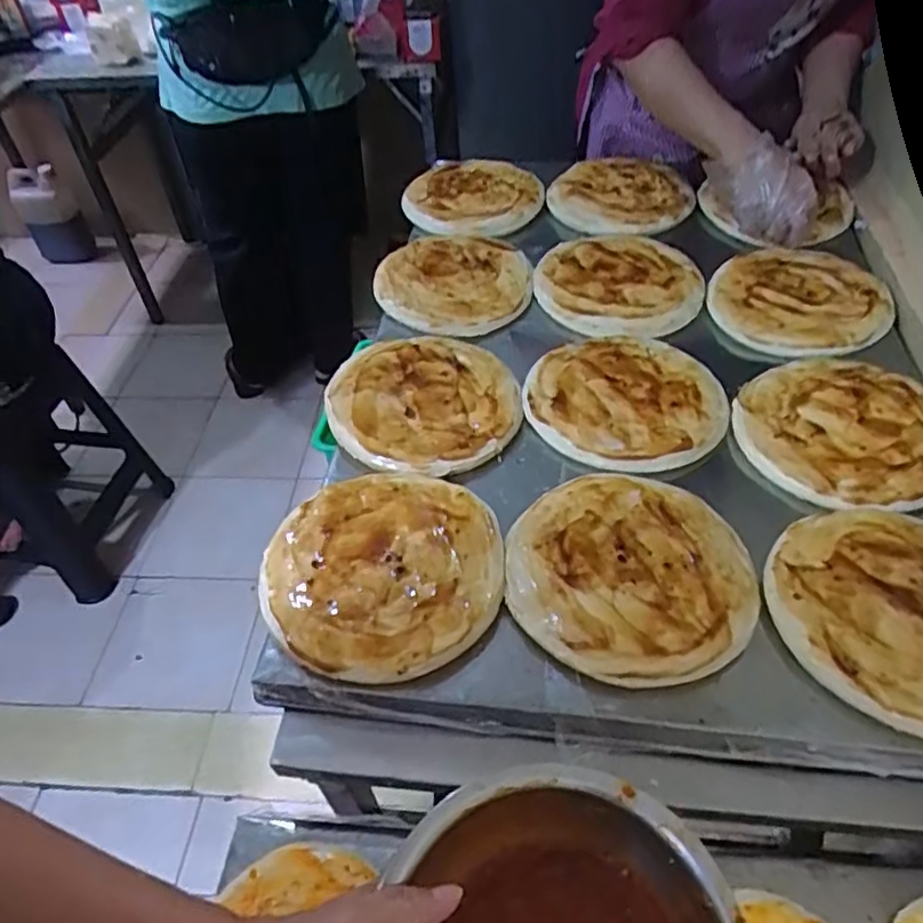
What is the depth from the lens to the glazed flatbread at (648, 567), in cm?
56.6
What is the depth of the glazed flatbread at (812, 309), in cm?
81.4
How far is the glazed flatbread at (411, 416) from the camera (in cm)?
72.6
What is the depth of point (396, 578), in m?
0.57
